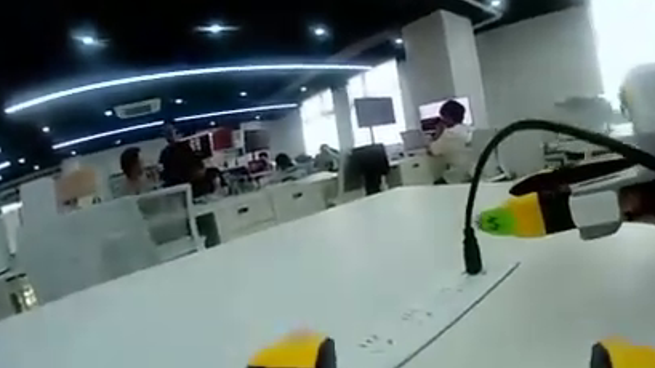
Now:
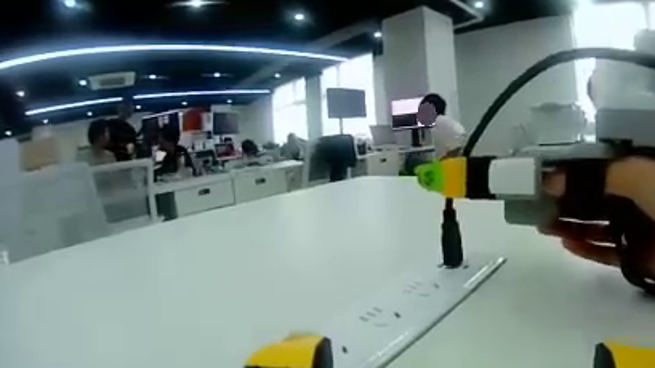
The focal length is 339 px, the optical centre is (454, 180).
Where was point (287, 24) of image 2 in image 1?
[308, 39]
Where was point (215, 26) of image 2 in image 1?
[236, 48]
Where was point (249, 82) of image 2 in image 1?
[275, 98]
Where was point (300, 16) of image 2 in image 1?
[320, 31]
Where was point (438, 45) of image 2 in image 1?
[459, 47]
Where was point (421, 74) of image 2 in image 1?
[446, 76]
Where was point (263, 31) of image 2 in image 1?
[284, 48]
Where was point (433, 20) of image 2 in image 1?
[452, 22]
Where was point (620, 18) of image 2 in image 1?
[637, 3]
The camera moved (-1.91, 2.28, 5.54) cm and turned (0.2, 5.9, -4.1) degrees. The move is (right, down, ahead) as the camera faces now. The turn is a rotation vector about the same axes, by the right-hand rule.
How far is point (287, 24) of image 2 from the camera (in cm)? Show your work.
In image 1: (308, 39)
Lens distortion: too large to triangulate
Depth by eye ≈ 420.6 cm
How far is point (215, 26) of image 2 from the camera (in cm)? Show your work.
In image 1: (236, 48)
Lens distortion: too large to triangulate
Depth by eye ≈ 352.9 cm
